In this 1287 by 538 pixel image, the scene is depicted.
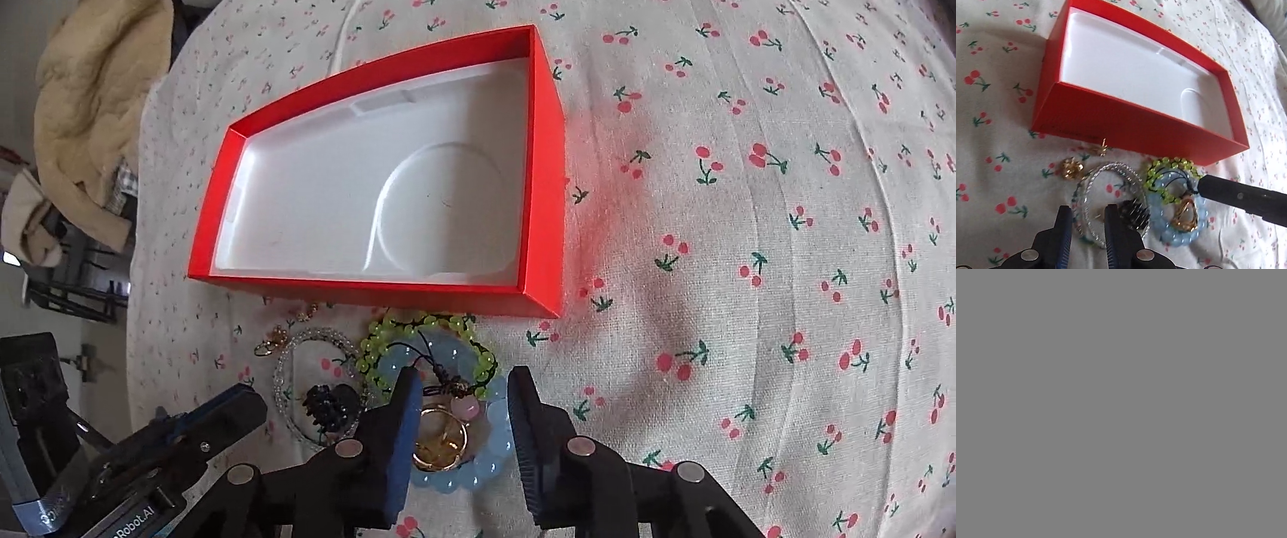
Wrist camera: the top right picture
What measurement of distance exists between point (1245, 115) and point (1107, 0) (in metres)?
0.263

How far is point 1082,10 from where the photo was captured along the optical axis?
15.4 centimetres

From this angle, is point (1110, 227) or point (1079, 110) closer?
point (1110, 227)

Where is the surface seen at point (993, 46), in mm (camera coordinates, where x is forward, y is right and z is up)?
(143, -97, 70)

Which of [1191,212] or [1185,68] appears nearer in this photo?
[1191,212]

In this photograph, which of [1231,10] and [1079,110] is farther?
[1231,10]

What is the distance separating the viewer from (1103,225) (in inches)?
5.71

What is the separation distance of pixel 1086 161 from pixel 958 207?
0.299ft

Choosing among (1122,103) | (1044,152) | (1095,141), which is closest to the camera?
(1122,103)

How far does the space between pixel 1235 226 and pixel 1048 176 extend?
21.0cm

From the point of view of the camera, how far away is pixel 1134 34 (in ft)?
0.579

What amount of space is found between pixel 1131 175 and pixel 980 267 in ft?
0.415

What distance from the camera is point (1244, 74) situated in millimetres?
390

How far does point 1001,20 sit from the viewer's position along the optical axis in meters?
0.155

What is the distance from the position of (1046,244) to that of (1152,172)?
0.116 metres

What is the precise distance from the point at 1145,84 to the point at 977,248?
0.161 m

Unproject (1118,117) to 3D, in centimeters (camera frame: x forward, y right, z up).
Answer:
(13.3, -0.2, 1.0)

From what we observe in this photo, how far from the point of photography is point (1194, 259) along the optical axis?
0.573ft

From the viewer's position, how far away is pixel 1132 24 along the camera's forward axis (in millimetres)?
172

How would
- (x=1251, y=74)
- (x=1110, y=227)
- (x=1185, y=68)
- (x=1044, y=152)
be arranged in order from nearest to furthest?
(x=1110, y=227)
(x=1044, y=152)
(x=1185, y=68)
(x=1251, y=74)

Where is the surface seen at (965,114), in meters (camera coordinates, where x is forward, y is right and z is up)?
(0.117, -0.098, 0.014)

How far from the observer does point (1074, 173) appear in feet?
0.479

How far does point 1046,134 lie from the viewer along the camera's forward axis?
0.146 metres
